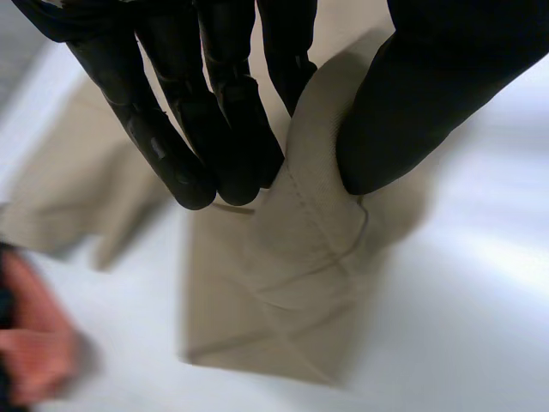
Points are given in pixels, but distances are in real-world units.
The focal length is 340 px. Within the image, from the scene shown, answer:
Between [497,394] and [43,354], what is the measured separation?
351 millimetres

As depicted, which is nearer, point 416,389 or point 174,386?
point 416,389

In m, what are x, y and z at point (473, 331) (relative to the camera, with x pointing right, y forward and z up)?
(0.107, 0.181, -0.067)

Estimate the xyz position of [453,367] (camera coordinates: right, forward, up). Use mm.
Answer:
(96, 180, -86)

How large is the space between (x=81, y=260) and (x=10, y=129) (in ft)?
1.268

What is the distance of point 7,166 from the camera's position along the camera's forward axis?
0.534m

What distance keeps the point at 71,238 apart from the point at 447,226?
37.7cm

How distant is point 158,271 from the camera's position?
12.10 inches

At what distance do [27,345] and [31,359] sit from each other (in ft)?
0.042

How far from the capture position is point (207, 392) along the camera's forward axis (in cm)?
24.5

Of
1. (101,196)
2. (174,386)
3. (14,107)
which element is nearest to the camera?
(174,386)

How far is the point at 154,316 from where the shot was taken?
0.293m

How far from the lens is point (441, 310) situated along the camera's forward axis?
0.190 metres

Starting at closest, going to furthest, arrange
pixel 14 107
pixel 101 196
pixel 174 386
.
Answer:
pixel 174 386
pixel 101 196
pixel 14 107

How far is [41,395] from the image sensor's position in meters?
0.299

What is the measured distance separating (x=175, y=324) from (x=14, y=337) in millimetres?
157

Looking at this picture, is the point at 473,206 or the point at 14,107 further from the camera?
the point at 14,107

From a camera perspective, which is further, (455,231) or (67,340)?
(67,340)

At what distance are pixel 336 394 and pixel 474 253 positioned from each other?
0.382 ft

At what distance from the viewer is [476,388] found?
173mm

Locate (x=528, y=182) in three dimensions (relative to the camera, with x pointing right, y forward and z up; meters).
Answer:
(0.145, 0.191, 0.015)

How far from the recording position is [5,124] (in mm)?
600

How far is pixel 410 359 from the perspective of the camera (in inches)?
7.46
